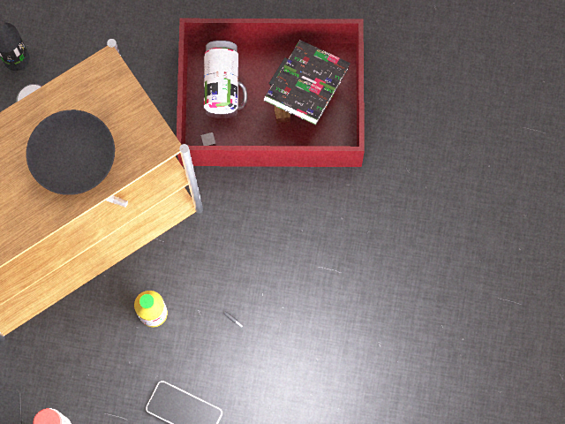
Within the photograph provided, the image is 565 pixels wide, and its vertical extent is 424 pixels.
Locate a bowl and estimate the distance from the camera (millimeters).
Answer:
[70,152], 2675 millimeters

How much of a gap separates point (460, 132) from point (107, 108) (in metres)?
0.860

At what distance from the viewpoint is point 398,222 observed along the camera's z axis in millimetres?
3109

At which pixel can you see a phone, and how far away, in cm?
(181,406), 300.3 cm

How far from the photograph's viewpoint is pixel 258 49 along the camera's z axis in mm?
3209

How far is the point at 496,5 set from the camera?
10.613ft

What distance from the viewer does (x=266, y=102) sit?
10.423ft

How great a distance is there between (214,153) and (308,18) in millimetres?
360

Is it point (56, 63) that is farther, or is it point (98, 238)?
point (56, 63)

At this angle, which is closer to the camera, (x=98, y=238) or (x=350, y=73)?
(x=98, y=238)

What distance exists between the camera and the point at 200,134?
3.159 meters

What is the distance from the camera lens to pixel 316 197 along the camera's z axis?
123.00 inches

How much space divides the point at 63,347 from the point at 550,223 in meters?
1.087

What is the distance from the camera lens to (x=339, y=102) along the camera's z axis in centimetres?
317.6

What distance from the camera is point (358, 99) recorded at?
10.053ft

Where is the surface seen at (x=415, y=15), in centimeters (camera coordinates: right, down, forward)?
(30.1, -44.5, 323.0)

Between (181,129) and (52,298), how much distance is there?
0.457m

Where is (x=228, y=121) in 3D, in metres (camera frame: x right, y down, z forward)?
(-0.121, -0.201, 3.166)
